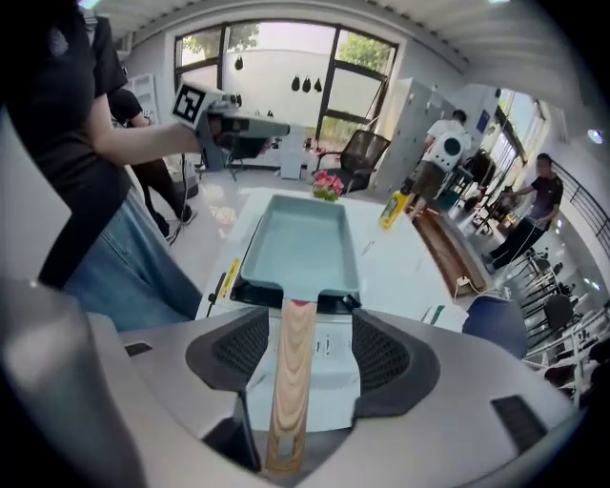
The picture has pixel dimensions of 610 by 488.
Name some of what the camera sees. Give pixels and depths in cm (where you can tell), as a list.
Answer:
- pan (299, 242): 26.2 cm
- handle (292, 373)

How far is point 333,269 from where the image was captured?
23.2cm

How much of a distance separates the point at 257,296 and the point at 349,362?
0.602ft

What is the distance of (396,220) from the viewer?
0.548 meters

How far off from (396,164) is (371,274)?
2.190 metres

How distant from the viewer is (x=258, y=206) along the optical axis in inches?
18.94

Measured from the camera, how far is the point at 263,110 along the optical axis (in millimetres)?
1855

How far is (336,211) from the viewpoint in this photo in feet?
0.989

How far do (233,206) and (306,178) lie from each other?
1.193m

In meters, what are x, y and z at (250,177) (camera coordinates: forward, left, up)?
(2.165, 0.926, 1.026)

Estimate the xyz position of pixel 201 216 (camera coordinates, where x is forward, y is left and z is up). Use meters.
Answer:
(1.479, 1.245, 0.281)

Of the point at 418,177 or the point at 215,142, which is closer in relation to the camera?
the point at 215,142

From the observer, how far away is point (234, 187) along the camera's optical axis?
1.942 metres

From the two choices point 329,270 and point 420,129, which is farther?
point 420,129

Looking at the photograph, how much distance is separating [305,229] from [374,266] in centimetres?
22.9

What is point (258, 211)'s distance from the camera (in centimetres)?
46.2

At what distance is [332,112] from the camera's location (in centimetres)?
190.2

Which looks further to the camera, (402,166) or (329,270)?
(402,166)
